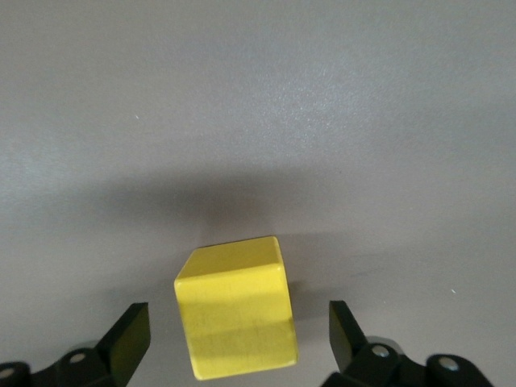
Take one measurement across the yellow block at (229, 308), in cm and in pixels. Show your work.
Real size ≈ 5.0 cm
Edge pixels: (181, 317), (288, 299)
Size in the image = √((288 − 181)² + (317 − 299)²) = 109 px
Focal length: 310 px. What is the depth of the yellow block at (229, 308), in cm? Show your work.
Depth = focal length × real size / size in the image = 310 × 5.0 / 109 = 14.2 cm
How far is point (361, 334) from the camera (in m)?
0.12
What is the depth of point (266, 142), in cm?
17.5
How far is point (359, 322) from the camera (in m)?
0.19
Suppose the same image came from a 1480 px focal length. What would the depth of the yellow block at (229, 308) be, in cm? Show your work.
Depth = focal length × real size / size in the image = 1480 × 5.0 / 109 = 67.9 cm
